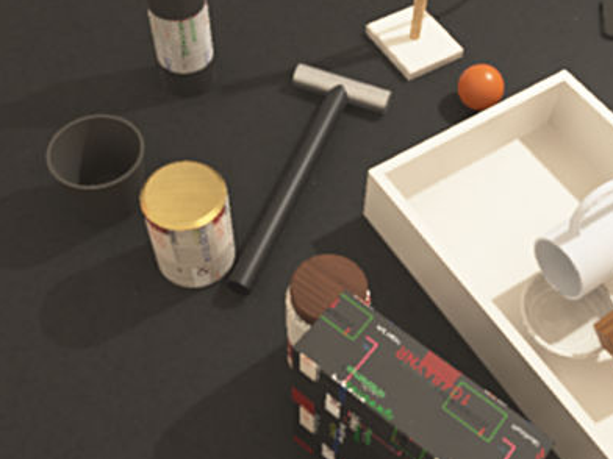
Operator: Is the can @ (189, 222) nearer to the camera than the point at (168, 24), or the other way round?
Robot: the can @ (189, 222)
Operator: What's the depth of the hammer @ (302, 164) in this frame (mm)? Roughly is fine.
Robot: 816mm
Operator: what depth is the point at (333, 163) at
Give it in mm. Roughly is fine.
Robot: 850mm
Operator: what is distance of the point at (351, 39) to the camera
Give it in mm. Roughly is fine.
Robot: 952mm
